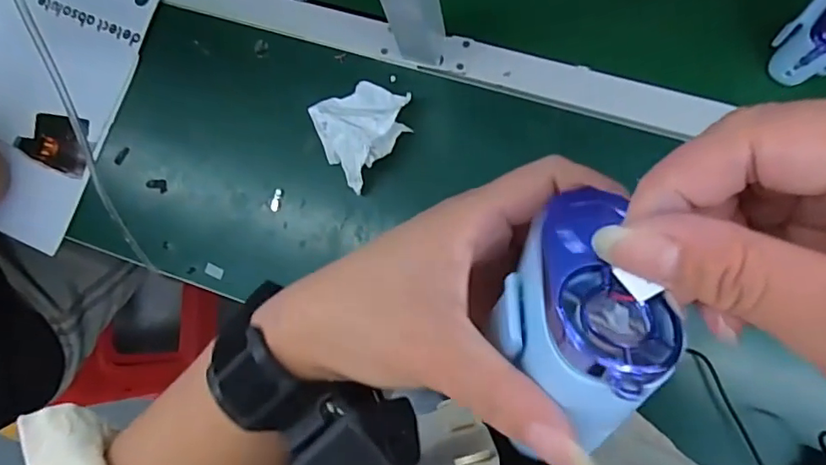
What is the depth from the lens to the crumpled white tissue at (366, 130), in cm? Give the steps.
Opposite edges: (320, 140), (411, 94)
Actual span across the view ≈ 10.6 cm
Span in pixels = √((411 - 320)² + (140 - 94)²) = 102 px
Focal length ≈ 540 px
Depth = focal length × actual span / span in pixels = 540 × 10.6 / 102 = 56.1 cm
